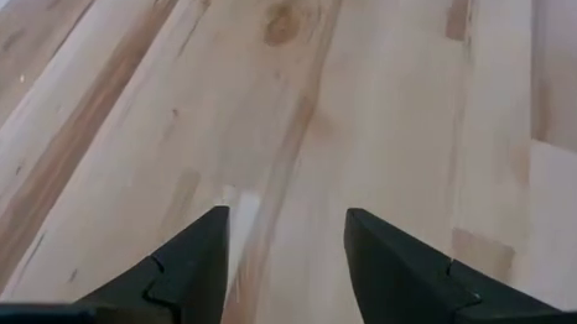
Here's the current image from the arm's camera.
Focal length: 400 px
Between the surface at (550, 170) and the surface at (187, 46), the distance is 20.4 cm.
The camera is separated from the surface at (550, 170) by 22.0 cm.
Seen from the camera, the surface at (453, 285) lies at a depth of 6.8 cm.
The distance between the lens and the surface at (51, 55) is 20.0 cm.
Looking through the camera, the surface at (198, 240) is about 8.1 cm away.
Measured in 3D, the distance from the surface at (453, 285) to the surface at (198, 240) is 4.7 cm.
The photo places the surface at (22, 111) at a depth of 18.4 cm.
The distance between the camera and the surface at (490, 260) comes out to 19.2 cm.
